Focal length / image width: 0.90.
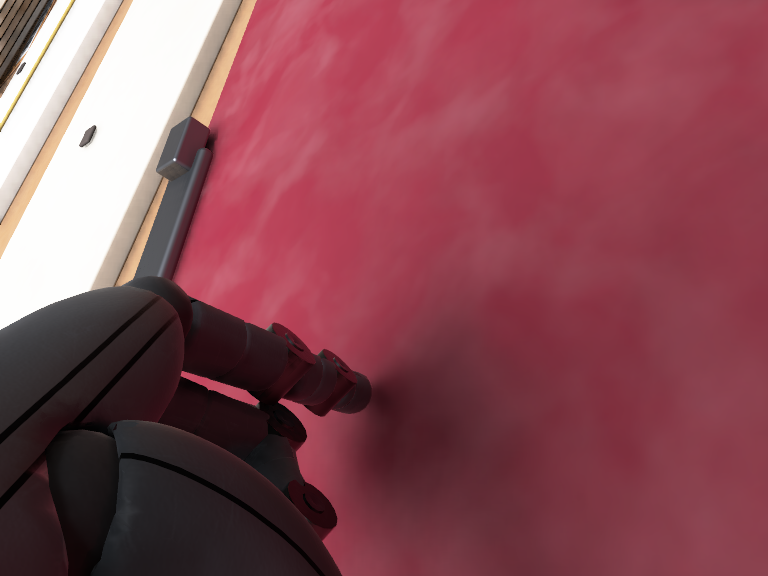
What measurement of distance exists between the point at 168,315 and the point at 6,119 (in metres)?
0.90

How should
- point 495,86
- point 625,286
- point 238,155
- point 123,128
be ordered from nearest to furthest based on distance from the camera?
point 625,286 < point 495,86 < point 238,155 < point 123,128

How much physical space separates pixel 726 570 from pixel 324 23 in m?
0.29

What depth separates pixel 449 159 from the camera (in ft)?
0.72

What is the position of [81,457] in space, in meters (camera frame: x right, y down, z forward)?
(-0.033, 0.018, 0.075)

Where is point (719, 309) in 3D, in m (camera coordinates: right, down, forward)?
(0.066, 0.004, 0.137)

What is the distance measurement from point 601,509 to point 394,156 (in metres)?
0.14

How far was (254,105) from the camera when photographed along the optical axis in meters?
0.35

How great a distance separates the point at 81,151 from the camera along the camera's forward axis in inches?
21.26

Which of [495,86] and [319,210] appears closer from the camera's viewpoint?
[495,86]

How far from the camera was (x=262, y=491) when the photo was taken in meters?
0.08

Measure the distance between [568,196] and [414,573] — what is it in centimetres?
9.9

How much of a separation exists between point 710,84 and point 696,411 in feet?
0.26

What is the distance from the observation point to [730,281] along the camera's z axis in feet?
0.45

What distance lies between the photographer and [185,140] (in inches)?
13.95

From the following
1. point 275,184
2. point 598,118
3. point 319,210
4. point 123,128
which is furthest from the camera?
point 123,128

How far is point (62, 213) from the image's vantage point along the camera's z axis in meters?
0.50

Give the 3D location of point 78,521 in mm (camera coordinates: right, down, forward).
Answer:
(-31, 24, 71)

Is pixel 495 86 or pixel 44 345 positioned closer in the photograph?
pixel 44 345

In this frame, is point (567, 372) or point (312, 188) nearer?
point (567, 372)

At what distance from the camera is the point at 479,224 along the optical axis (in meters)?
0.20

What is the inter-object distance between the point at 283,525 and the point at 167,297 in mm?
51

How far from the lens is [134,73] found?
1.743ft
